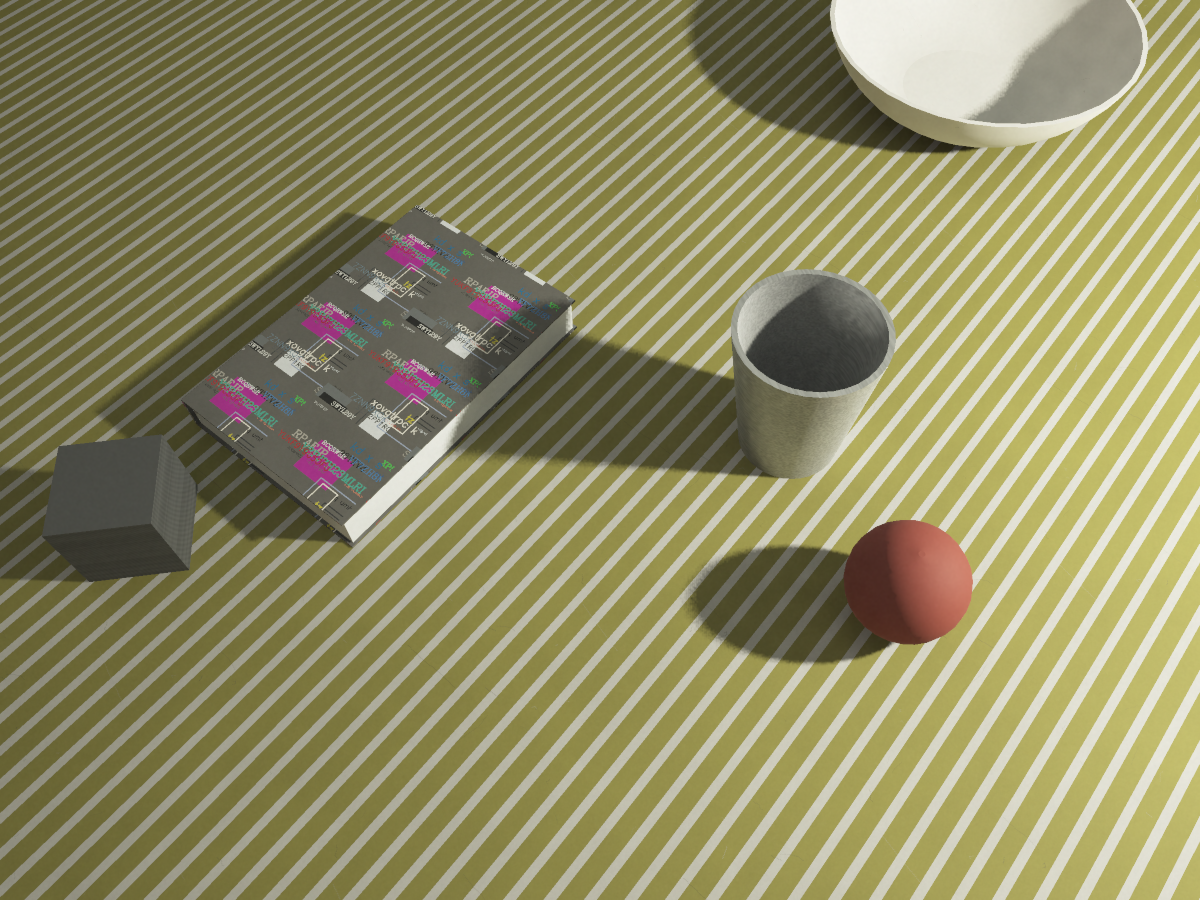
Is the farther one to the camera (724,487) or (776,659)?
(724,487)

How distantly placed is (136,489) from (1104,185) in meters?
0.585

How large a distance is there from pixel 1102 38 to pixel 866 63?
149 millimetres

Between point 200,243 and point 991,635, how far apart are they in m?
0.504

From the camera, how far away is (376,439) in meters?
0.529

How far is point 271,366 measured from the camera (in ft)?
1.823

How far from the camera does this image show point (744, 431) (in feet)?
1.721

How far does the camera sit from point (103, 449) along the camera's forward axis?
1.639ft

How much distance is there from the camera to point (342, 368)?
0.554 meters

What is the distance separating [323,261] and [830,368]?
31.0 centimetres

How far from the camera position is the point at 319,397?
54.4cm

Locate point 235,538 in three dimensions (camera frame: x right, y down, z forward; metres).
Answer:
(-0.186, 0.045, 0.528)

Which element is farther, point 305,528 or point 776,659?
point 305,528

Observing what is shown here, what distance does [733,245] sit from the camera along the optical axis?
626 mm

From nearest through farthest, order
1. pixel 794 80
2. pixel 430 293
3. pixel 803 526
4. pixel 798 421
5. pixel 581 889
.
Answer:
1. pixel 581 889
2. pixel 798 421
3. pixel 803 526
4. pixel 430 293
5. pixel 794 80

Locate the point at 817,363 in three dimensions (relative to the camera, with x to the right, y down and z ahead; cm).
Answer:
(11.3, -4.5, 53.7)

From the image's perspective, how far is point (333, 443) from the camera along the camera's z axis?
0.528 metres
